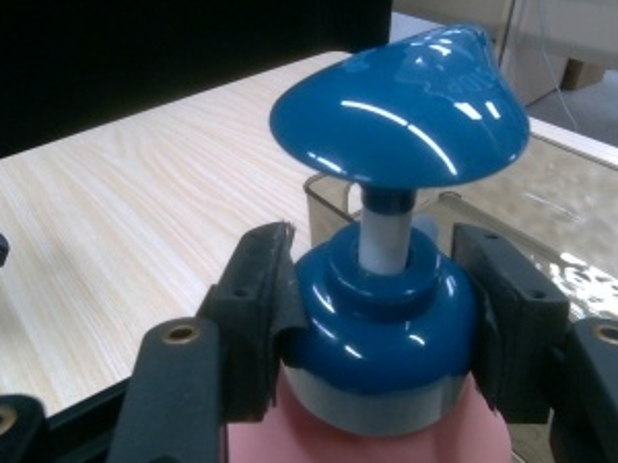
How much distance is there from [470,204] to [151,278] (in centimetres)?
24.9

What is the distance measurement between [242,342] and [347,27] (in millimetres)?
1478

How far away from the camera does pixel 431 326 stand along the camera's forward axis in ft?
0.218

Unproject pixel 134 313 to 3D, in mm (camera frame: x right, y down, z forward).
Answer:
(-111, 53, 291)

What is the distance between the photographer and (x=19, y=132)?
2.902 feet

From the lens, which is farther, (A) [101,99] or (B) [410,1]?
(B) [410,1]

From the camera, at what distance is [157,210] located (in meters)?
0.371

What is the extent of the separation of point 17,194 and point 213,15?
34.76 inches

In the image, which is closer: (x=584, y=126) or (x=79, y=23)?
(x=79, y=23)

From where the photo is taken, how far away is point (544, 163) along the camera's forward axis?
0.292 m

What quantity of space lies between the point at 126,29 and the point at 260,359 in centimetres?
106.3

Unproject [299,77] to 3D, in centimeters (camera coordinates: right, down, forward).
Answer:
(-1.1, -19.8, 57.1)

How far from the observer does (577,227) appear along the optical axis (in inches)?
11.54

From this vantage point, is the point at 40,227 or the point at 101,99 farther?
the point at 101,99

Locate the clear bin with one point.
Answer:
(612, 227)

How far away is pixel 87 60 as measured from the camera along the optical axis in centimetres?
91.7

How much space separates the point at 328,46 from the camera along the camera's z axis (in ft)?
4.777

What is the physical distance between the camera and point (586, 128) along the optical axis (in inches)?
67.60
